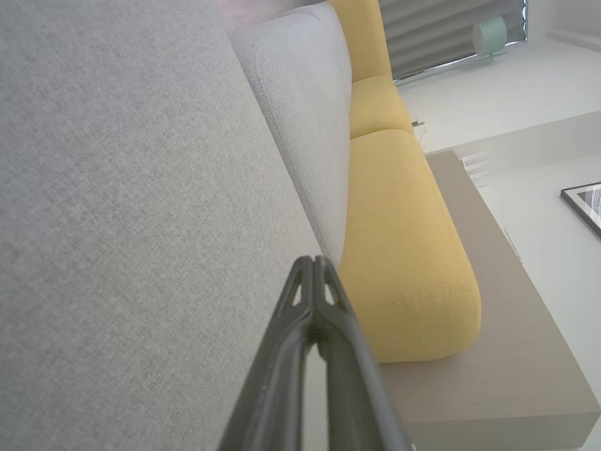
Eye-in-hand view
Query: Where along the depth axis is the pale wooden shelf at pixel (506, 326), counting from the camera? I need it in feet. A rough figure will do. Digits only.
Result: 3
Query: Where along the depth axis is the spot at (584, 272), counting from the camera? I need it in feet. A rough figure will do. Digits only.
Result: 4
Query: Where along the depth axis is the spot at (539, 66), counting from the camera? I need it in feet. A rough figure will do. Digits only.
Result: 8
